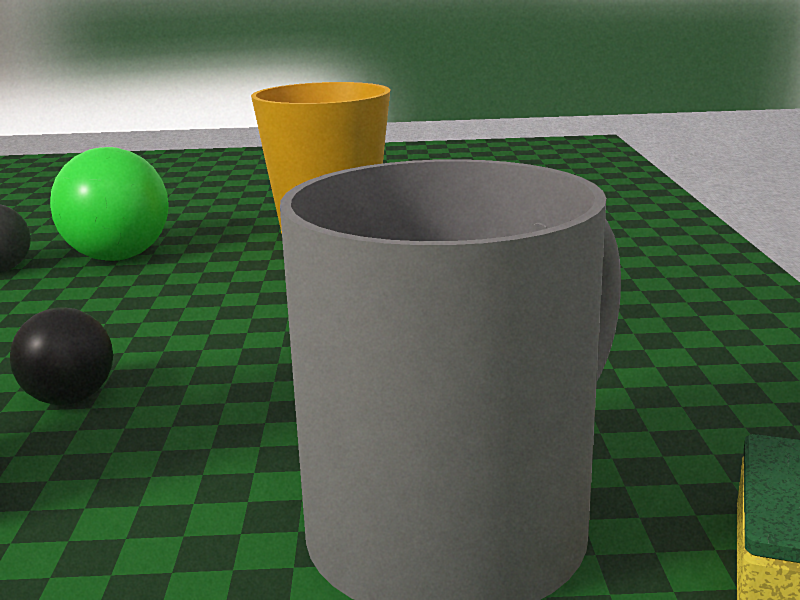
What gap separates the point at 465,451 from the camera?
0.24 m

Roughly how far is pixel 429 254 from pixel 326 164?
32.9 centimetres

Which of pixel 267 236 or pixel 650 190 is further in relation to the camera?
pixel 650 190

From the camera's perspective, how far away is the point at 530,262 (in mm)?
225

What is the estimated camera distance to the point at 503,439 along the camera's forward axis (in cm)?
23.9

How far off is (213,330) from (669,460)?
0.747 feet

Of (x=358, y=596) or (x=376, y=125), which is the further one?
(x=376, y=125)

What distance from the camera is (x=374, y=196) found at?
0.30m

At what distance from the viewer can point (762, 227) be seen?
2907 mm

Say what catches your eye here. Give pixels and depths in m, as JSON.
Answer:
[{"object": "mug", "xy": [448, 373], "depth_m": 0.230}]

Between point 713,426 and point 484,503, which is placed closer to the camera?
point 484,503

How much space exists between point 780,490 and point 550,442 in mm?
72

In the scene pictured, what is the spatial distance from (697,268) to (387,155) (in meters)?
0.36

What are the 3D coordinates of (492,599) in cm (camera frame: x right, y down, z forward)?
(2.5, 8.2, 25.7)

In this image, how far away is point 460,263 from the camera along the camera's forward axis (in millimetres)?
220

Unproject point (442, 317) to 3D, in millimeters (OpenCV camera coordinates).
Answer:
(10, 4, 225)

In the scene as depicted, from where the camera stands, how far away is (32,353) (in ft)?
1.19

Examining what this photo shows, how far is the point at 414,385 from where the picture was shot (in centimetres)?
23.2
